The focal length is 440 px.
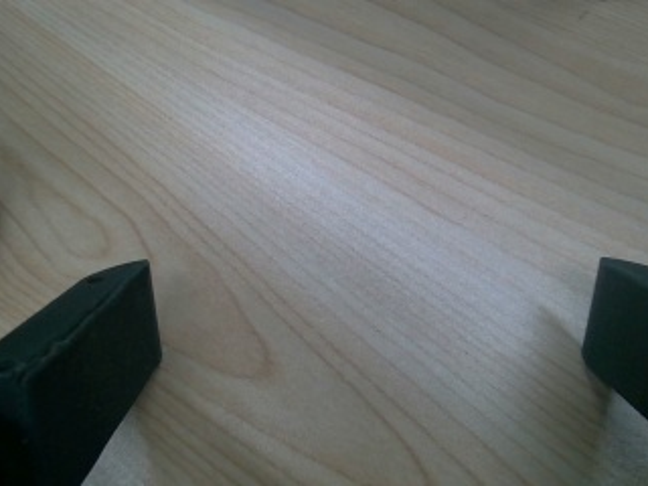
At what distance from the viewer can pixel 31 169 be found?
12.7cm

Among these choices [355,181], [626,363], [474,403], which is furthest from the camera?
[355,181]

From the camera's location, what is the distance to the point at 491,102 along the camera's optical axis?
0.453 feet

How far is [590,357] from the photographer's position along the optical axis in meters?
0.094

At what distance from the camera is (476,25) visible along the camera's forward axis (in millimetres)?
155

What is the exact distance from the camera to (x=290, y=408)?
9.7 cm

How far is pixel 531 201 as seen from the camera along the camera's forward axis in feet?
0.397

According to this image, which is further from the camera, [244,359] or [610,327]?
[244,359]

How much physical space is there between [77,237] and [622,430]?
13.9 centimetres

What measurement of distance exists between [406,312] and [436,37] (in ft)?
0.333

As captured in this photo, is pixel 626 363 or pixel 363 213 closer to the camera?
pixel 626 363

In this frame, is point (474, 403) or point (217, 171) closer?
point (474, 403)

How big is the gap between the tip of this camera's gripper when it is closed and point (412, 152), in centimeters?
4.0

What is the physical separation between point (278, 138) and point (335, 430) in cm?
8.2

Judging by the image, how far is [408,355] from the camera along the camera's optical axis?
4.02 inches

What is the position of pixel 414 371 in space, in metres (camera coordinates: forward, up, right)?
(0.100, -0.029, 0.021)

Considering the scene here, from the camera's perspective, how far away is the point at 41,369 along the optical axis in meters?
0.053

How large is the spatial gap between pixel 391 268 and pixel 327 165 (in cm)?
3.6

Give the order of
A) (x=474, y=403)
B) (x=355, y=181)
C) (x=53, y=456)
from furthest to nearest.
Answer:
(x=355, y=181) → (x=474, y=403) → (x=53, y=456)

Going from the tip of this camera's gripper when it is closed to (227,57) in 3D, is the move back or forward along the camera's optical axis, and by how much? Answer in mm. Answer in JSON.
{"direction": "forward", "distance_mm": 36}

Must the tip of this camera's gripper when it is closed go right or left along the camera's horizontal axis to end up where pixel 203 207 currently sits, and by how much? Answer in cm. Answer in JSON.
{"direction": "left", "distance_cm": 4.3}

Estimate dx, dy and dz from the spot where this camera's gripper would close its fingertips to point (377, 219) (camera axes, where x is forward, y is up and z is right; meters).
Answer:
(0.006, 0.013, 0.005)

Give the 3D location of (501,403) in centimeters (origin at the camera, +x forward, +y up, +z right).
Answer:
(9.7, -3.6, 3.9)

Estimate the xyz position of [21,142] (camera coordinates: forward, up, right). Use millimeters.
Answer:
(132, 30, -91)

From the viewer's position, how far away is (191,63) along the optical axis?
0.147 metres

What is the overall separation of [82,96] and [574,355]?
159mm

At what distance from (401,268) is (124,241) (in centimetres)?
7.3
